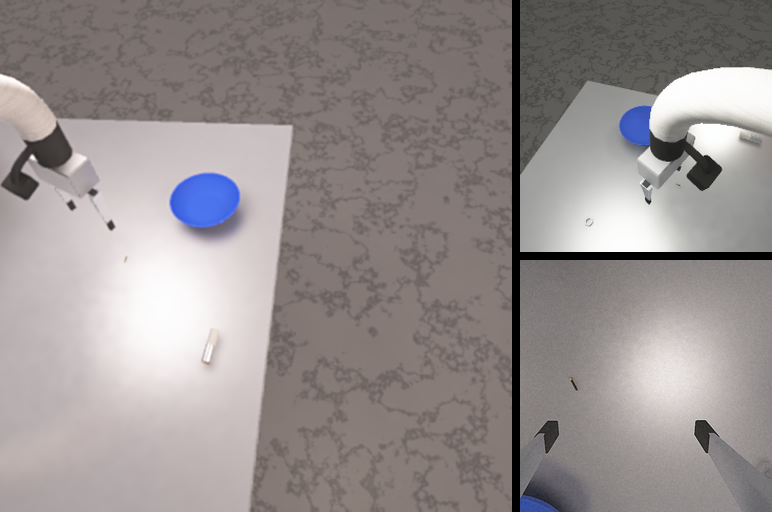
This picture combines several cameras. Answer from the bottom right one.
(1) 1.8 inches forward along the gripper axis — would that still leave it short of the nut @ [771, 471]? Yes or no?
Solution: yes
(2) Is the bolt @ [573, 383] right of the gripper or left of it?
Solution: left
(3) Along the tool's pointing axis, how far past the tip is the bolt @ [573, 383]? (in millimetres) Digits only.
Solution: 93
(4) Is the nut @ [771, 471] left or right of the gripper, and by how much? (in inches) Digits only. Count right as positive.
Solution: 7.0
